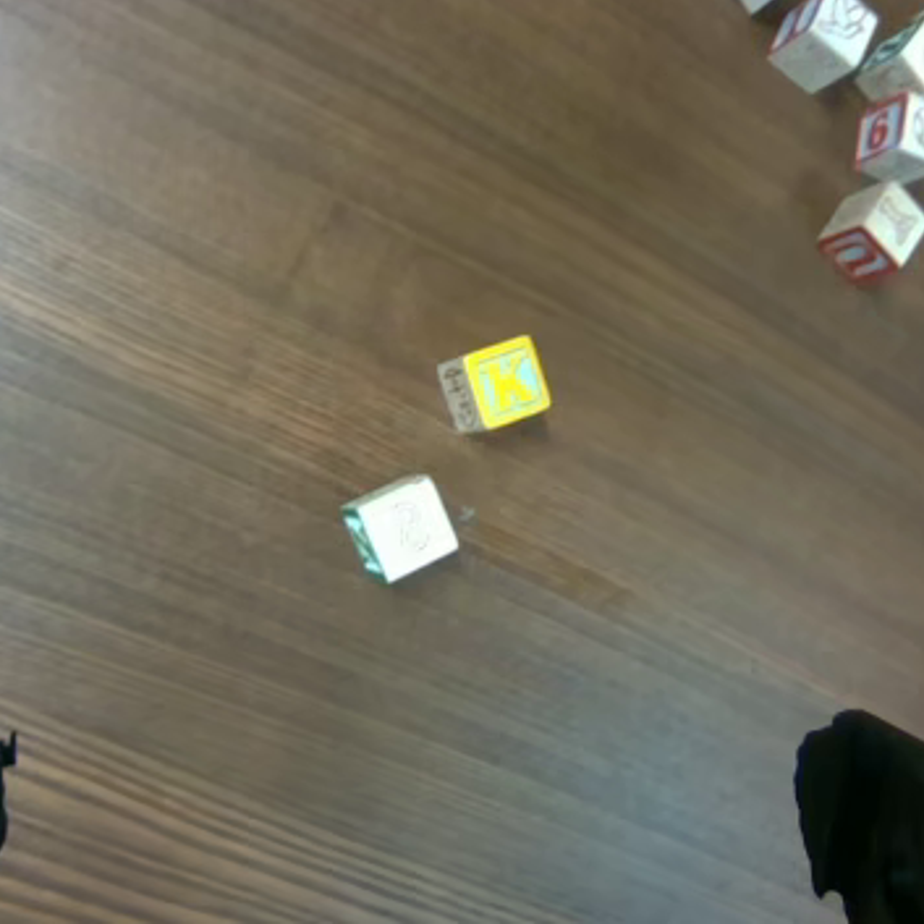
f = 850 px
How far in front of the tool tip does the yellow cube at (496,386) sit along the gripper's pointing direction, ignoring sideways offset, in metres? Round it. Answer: 0.23 m
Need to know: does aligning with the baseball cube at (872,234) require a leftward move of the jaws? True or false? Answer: false
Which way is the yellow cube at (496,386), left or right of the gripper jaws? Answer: right
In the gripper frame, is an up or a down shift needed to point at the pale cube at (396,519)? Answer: down
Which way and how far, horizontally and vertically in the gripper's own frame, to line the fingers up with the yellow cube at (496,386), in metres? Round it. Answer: right 0.03 m, down 0.05 m
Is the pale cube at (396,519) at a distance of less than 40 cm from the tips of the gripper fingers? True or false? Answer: true
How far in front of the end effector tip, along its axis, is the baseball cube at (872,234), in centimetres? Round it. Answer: 32 cm
